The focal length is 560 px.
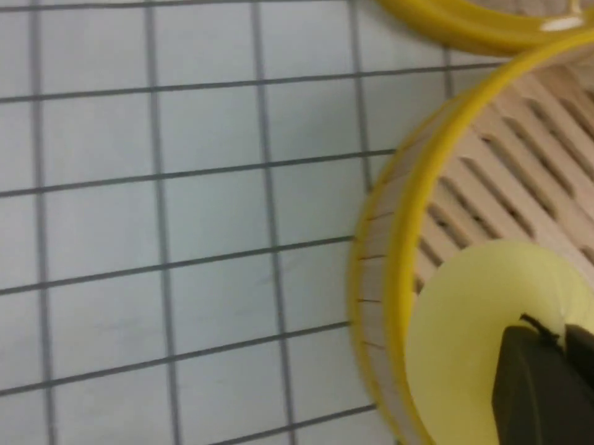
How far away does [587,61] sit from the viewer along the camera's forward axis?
0.26 meters

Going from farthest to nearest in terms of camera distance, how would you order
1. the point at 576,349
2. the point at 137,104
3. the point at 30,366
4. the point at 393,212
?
the point at 137,104 → the point at 30,366 → the point at 393,212 → the point at 576,349

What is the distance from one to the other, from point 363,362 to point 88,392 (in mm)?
117

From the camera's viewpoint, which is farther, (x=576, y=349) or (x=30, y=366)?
(x=30, y=366)

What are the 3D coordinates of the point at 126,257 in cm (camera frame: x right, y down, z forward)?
(-7.4, 1.5, 24.8)

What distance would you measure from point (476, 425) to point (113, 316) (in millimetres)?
174

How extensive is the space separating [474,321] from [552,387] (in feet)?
0.08

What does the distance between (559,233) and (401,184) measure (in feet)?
0.30

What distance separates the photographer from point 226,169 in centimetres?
26.0

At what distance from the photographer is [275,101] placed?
0.27 meters

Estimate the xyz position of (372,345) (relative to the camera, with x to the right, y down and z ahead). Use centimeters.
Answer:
(3.1, 5.1, 23.0)

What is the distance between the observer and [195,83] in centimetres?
26.2

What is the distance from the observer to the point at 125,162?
253 mm

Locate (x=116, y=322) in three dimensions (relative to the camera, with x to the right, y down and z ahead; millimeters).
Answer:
(-77, 43, 244)

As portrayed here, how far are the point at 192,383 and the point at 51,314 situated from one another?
2.58 inches

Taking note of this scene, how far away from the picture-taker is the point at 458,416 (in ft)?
0.38

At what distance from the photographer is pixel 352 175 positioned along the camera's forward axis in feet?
0.89

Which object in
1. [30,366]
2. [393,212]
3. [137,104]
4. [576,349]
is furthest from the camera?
[137,104]

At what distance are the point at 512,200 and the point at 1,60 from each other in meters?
0.23

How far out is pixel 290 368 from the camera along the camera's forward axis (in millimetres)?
255

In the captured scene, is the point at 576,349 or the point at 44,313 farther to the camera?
the point at 44,313

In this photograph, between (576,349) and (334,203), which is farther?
(334,203)

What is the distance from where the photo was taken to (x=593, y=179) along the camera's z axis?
26.3cm
